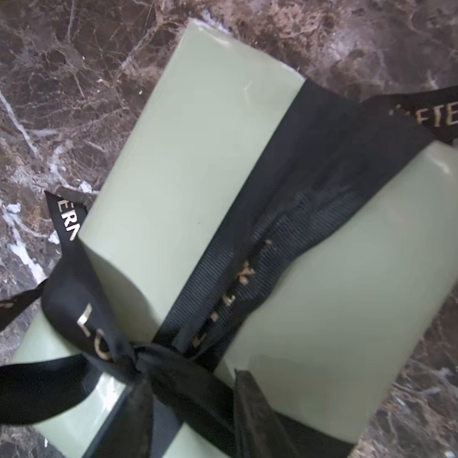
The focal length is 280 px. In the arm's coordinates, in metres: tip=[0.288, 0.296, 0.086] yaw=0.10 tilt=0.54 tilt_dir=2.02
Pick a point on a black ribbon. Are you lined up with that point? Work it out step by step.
Black ribbon: pixel (304, 165)
Going straight down, the gripper lands at: (194, 387)
Offset right in the picture ≈ 0.037 m
Offset up in the picture ≈ 0.073 m
Picture right, in the arm's axes = (cos(yaw), sin(yaw)) = (cos(0.10), sin(0.10)) = (0.995, 0.100)
Picture up, in the arm's axes = (-sin(yaw), cos(yaw)) = (-0.100, 0.995)
Move = offset right * picture right + offset up * picture up = 0.037 * (0.995, 0.100) + 0.073 * (-0.100, 0.995) = (0.030, 0.076) m
Target = tip + move = (0.288, 0.296) + (0.030, 0.076) = (0.318, 0.372) m
Distance to move = sqrt(0.030^2 + 0.076^2) = 0.082 m
Lined up (within 0.02 m)? 0.082 >= 0.02, so no
